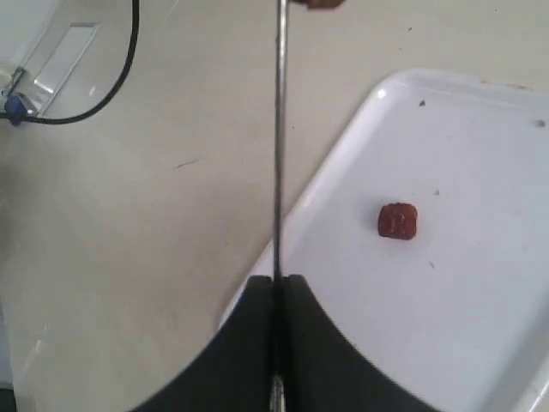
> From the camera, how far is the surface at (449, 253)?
around 24.6 centimeters
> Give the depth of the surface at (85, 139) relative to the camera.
around 80.1 centimeters
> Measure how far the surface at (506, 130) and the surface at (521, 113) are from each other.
around 1.3 centimeters
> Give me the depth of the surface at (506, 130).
around 25.9 centimeters
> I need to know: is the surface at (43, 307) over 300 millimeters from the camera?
yes
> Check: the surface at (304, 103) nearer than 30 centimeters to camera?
no
